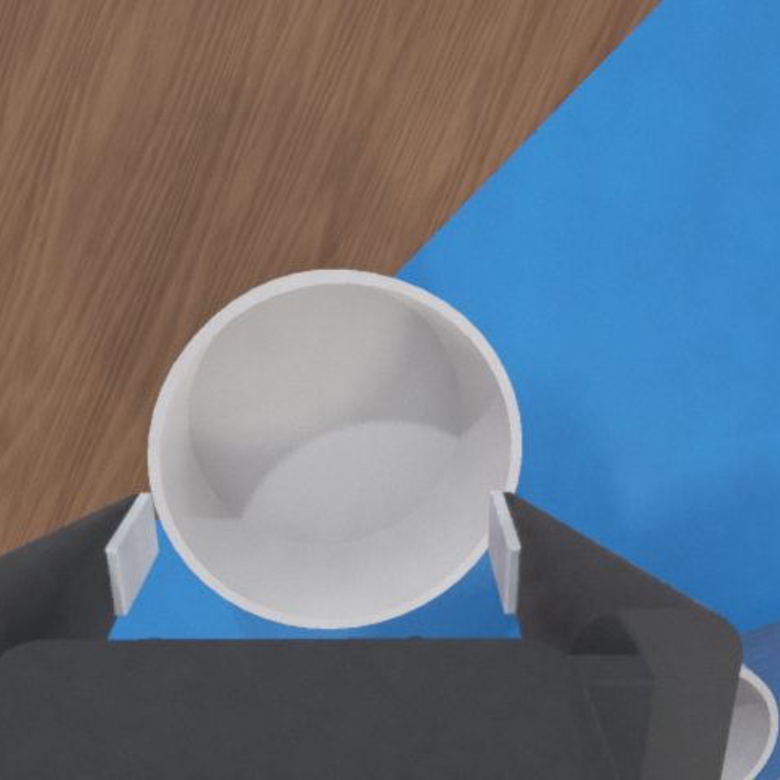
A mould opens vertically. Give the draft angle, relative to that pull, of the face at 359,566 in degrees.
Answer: 6
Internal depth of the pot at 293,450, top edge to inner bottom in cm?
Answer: 5
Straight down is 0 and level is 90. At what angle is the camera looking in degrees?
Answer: 17
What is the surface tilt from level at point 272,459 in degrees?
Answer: 0
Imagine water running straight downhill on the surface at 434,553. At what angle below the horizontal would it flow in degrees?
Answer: 86
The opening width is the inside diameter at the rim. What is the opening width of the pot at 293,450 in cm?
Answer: 12
